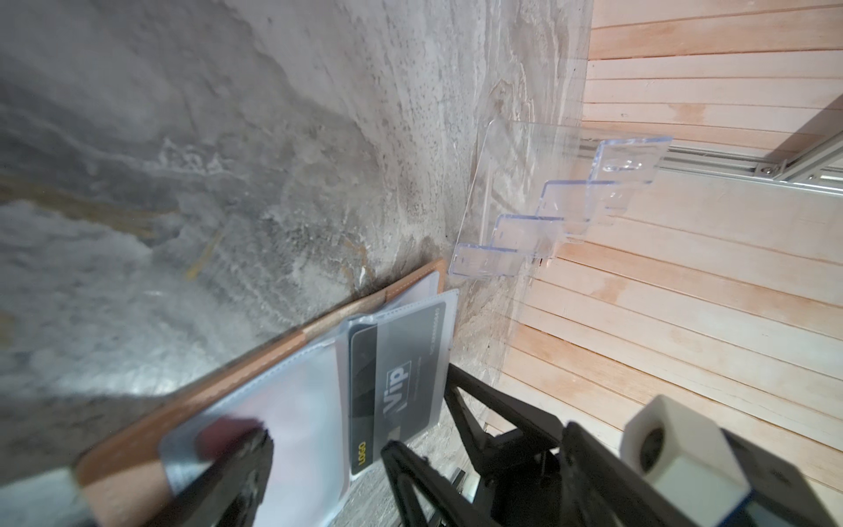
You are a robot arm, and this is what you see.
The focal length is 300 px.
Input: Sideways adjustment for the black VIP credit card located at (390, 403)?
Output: 1.2cm to the left
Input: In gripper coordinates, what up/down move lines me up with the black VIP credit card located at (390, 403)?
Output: 3.4cm down
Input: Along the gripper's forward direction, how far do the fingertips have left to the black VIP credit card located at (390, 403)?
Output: 4.1cm
